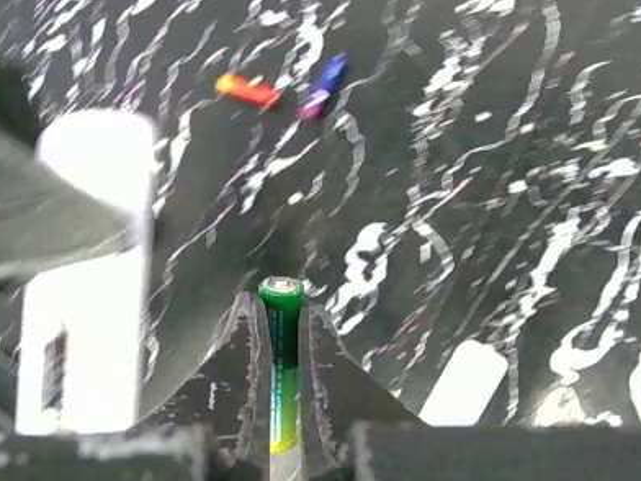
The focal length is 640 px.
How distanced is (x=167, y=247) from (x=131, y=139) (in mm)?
212

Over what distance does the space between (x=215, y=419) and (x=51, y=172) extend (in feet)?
0.542

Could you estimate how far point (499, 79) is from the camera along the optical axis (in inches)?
15.41

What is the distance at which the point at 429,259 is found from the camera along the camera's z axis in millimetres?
382

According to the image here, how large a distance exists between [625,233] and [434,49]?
0.160 metres

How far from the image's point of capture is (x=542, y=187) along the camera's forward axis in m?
0.372

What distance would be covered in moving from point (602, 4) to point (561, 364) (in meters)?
0.213

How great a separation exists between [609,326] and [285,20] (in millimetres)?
284

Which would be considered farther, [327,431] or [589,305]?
[589,305]

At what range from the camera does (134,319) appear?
0.232 m

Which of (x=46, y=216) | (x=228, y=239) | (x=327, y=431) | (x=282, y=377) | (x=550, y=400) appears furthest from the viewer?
(x=228, y=239)

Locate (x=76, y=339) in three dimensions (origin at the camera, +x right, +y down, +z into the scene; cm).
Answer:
(-8.8, 3.6, 22.8)

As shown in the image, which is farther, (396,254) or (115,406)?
(396,254)

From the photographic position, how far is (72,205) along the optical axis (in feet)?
0.714

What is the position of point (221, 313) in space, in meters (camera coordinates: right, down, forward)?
(-0.064, 0.047, 0.414)

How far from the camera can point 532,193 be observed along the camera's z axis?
0.373 metres

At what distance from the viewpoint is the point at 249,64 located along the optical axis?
444mm

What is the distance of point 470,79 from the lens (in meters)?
0.397

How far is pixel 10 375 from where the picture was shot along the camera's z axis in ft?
1.488

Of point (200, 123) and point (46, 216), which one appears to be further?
point (200, 123)

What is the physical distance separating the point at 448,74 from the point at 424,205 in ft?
0.279

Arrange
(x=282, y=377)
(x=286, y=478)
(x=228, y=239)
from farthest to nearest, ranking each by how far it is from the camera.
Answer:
1. (x=228, y=239)
2. (x=286, y=478)
3. (x=282, y=377)

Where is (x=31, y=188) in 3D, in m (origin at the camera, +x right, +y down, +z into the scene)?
(-0.101, -0.018, 0.221)
